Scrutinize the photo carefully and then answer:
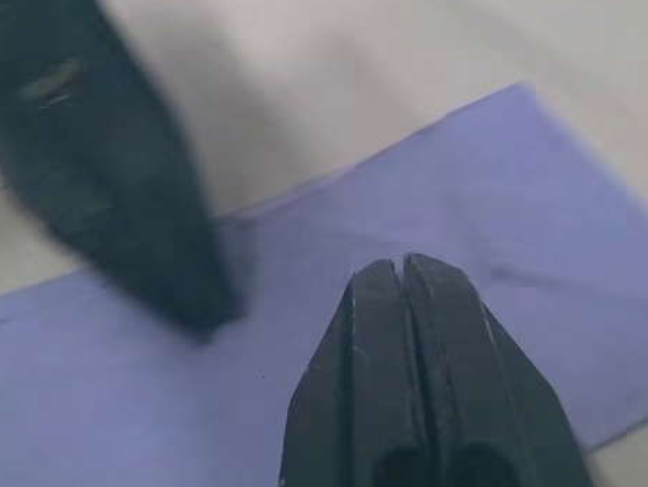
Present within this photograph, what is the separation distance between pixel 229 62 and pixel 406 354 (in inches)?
4.57

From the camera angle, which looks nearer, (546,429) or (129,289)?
(546,429)

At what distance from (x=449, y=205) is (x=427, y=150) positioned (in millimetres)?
17

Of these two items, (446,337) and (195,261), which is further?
(195,261)

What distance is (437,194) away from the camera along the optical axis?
0.379 ft

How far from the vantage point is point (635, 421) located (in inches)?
3.29

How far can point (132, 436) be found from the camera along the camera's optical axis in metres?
0.098

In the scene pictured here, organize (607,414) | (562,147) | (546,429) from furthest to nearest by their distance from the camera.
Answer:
(562,147), (607,414), (546,429)

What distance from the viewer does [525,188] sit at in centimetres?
11.1

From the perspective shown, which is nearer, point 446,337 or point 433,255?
point 446,337

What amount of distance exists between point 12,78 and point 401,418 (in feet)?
0.284

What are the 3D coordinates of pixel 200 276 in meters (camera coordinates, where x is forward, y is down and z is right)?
(0.103, 0.006, -0.022)

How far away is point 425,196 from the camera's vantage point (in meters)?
0.116

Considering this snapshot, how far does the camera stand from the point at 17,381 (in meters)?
0.111

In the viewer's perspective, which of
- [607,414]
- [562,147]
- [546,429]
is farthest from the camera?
[562,147]

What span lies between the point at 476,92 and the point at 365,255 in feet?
0.168

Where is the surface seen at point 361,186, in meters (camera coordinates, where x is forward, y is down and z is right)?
(0.122, -0.013, 0.008)

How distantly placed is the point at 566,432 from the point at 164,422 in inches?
2.62

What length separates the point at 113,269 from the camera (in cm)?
10.5

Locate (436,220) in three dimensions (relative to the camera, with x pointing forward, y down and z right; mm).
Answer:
(112, -5, 23)

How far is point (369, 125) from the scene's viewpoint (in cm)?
13.2

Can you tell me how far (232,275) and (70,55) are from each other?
0.162ft

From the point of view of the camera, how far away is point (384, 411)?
63 mm
